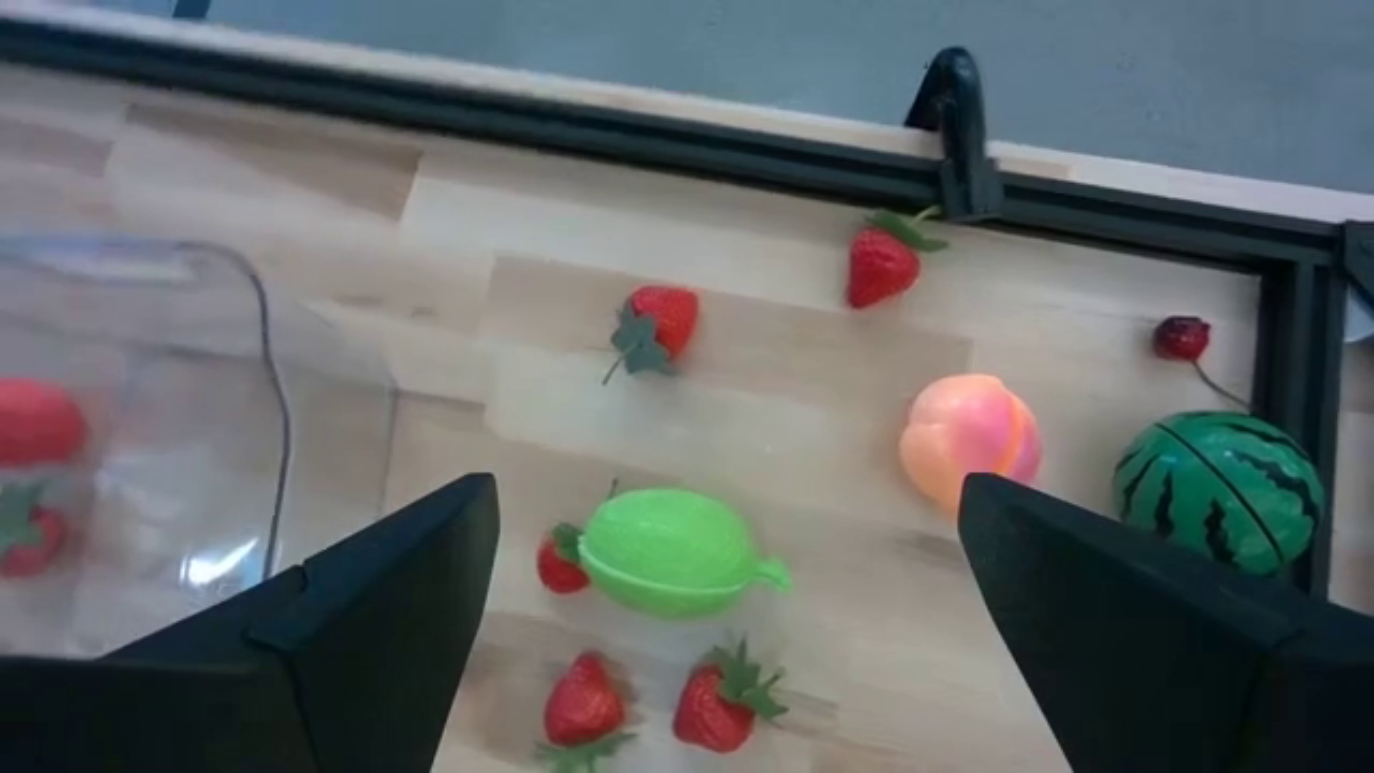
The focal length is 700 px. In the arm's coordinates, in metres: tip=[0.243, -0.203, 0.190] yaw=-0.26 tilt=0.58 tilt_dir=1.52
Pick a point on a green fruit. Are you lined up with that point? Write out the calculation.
Green fruit: at (670, 559)
Going straight down, the gripper lands at: (769, 521)
Error right in the picture ≈ -0.036 m
Error up in the picture ≈ -0.015 m
Picture right, in the arm's axes = (cos(yaw), sin(yaw)) = (cos(-0.26), sin(-0.26)) = (0.966, -0.257)
Picture up, in the arm's axes = (-sin(yaw), cos(yaw)) = (0.257, 0.966)
Move = error right × picture right + error up × picture up = -0.036 × (0.966, -0.257) + (-0.015) × (0.257, 0.966) = (-0.039, -0.005) m
New position = tip + move = (0.243, -0.203) + (-0.039, -0.005) = (0.204, -0.208) m
Length of the move = √((-0.039)² + (-0.005)²) = 0.039 m
Lined up (within 0.02 m)? 0.039 ≥ 0.02, so no
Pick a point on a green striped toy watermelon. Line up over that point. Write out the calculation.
Green striped toy watermelon: at (1214, 482)
Going straight down, the gripper lands at: (769, 521)
Error right in the picture ≈ 0.152 m
Error up in the picture ≈ 0.012 m
Picture right, in the arm's axes = (cos(yaw), sin(yaw)) = (cos(-0.26), sin(-0.26)) = (0.966, -0.257)
Picture up, in the arm's axes = (-sin(yaw), cos(yaw)) = (0.257, 0.966)
Move = error right × picture right + error up × picture up = 0.152 × (0.966, -0.257) + 0.012 × (0.257, 0.966) = (0.150, -0.027) m
New position = tip + move = (0.243, -0.203) + (0.150, -0.027) = (0.393, -0.230) m
Length of the move = √(0.150² + (-0.027)²) = 0.152 m
Lined up before moving (within 0.02 m)? 0.152 ≥ 0.02, so no
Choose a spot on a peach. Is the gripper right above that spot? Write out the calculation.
Peach: at (971, 432)
Going straight down, the gripper lands at: (769, 521)
Error right in the picture ≈ 0.076 m
Error up in the picture ≈ 0.032 m
Picture right, in the arm's axes = (cos(yaw), sin(yaw)) = (cos(-0.26), sin(-0.26)) = (0.966, -0.257)
Picture up, in the arm's axes = (-sin(yaw), cos(yaw)) = (0.257, 0.966)
Move = error right × picture right + error up × picture up = 0.076 × (0.966, -0.257) + 0.032 × (0.257, 0.966) = (0.082, 0.011) m
New position = tip + move = (0.243, -0.203) + (0.082, 0.011) = (0.325, -0.192) m
Length of the move = √(0.082² + 0.011²) = 0.083 m
Lined up (within 0.02 m)? 0.083 ≥ 0.02, so no
